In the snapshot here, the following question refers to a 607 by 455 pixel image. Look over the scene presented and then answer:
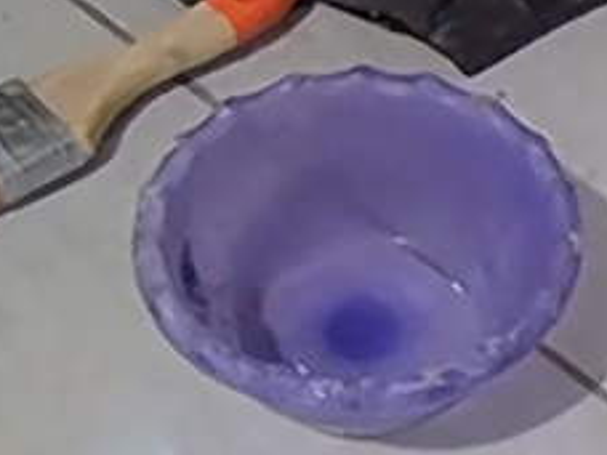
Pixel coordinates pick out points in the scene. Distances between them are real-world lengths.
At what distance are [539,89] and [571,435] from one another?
15.8 centimetres

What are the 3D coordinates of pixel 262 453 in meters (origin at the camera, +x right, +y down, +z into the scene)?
(-0.012, 0.068, 0.464)

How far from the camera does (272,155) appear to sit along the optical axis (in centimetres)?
50.3

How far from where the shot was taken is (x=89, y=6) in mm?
627

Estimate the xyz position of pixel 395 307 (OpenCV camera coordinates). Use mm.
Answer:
(30, 26, 498)

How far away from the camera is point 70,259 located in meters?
0.528

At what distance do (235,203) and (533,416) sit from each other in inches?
4.61

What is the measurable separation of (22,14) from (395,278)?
0.210m

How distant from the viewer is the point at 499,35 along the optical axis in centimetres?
57.1

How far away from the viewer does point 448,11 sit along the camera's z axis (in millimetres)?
564

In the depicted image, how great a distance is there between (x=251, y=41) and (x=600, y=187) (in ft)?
0.478

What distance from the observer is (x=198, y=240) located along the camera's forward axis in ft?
1.594

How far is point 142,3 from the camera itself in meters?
0.628

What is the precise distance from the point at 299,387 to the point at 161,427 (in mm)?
74

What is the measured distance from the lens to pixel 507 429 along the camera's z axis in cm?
46.8

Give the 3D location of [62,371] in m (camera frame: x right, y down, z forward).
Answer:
(-0.077, 0.046, 0.497)

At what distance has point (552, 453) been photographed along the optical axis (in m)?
0.463
